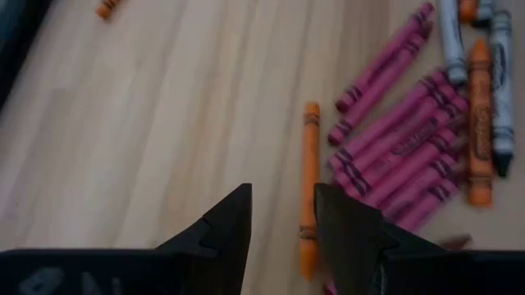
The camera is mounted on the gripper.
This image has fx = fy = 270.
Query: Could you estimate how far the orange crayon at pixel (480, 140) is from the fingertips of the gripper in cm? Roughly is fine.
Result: 10cm
